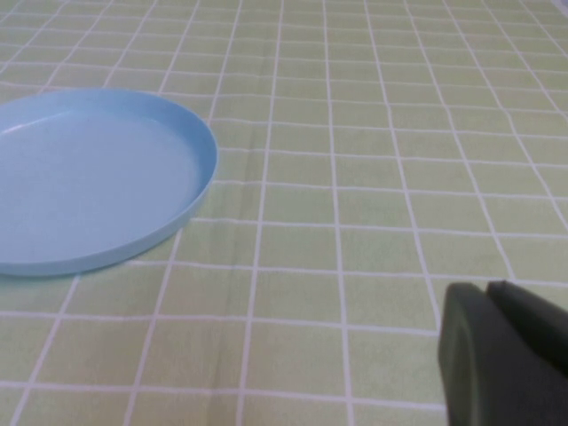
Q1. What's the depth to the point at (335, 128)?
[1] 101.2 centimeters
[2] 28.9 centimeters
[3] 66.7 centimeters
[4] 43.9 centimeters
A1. 4

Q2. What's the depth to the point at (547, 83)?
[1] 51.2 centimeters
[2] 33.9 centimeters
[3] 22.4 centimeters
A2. 1

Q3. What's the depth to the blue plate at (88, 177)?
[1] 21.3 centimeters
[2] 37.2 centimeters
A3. 2

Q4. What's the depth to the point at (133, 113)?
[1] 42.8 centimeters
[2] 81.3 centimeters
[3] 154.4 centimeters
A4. 1

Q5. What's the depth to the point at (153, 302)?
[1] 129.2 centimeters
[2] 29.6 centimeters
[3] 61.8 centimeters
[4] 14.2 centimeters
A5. 2

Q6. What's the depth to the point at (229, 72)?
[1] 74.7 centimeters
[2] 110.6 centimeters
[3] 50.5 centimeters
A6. 3

